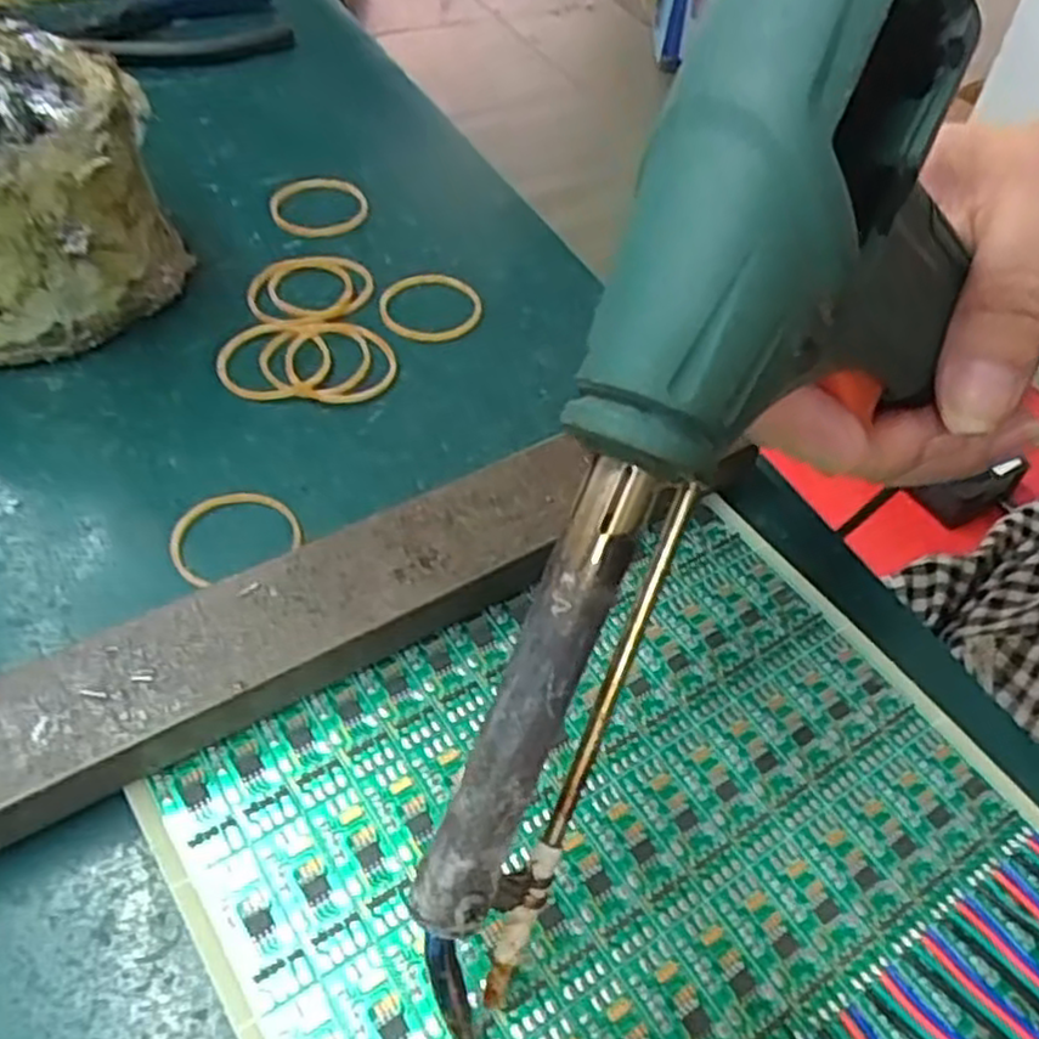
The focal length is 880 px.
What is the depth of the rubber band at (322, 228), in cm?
31.3
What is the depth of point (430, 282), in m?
0.286
